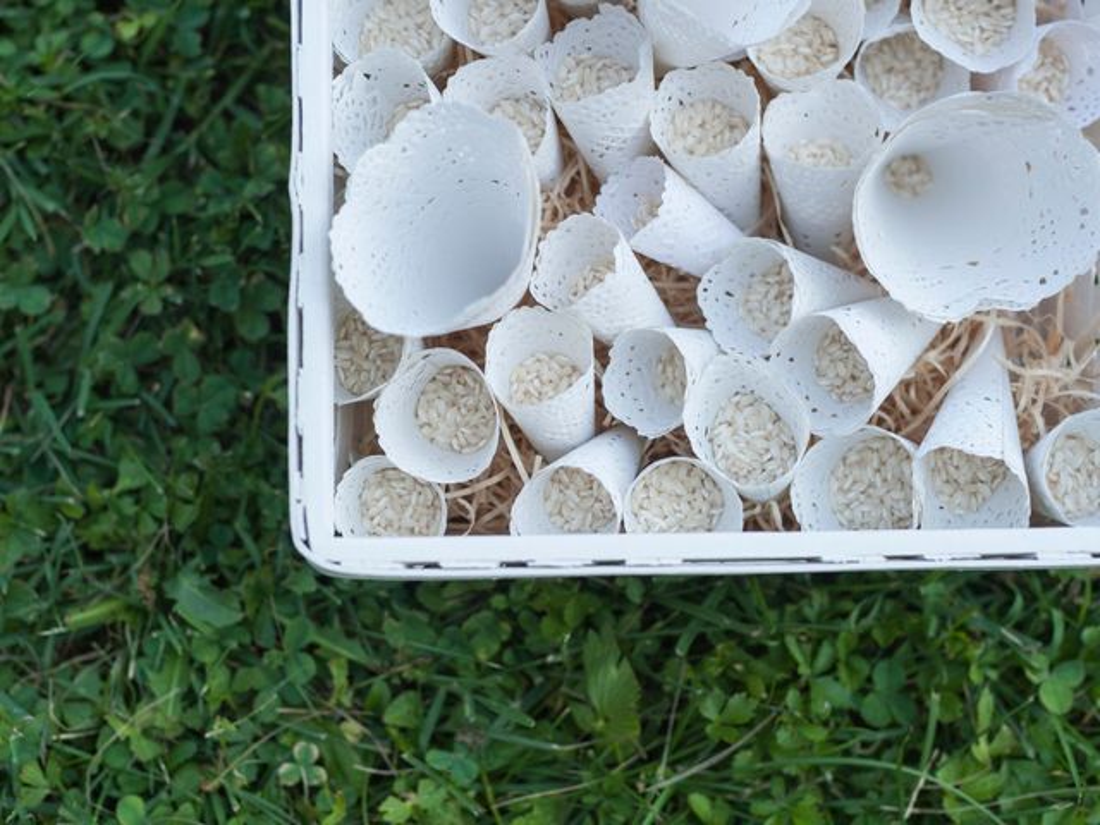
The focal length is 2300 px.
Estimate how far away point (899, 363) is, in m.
0.805
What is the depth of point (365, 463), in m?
0.808
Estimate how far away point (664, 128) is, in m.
0.822
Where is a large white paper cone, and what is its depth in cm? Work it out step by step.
Pixel: (439, 224)
Edge pixels: (387, 330), (490, 116)
Size in the image = √((490 − 387)² + (330 − 116)²) = 237 px
Real size ≈ 8.3 cm
Distance = focal length × real size ÷ size in the image = 2300 × 8.3 ÷ 237 = 80.5 cm
